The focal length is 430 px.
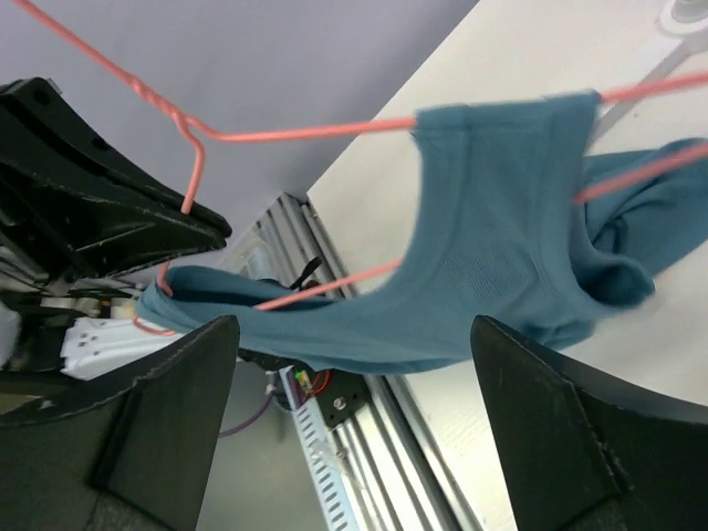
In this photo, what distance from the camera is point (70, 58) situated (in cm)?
51.0

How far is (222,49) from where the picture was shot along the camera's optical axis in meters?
0.564

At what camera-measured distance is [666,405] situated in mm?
74

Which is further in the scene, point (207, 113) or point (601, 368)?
point (207, 113)

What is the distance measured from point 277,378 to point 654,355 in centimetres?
44.7

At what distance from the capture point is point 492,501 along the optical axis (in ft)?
1.232

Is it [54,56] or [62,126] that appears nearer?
[62,126]

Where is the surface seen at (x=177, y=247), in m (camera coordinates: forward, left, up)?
(0.241, 0.101, 0.013)

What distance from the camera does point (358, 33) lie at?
0.617 metres

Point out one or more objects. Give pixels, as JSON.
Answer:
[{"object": "thin pink wire hanger", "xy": [299, 131]}]

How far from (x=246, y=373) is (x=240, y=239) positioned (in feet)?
0.848

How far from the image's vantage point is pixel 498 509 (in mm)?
370

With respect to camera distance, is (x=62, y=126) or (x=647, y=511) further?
(x=62, y=126)

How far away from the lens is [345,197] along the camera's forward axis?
648 millimetres

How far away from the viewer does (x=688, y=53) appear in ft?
1.286

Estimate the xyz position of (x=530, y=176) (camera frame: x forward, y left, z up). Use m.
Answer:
(0.198, -0.079, 0.043)

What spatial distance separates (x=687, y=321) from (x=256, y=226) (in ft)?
2.094

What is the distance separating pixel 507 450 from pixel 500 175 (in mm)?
126
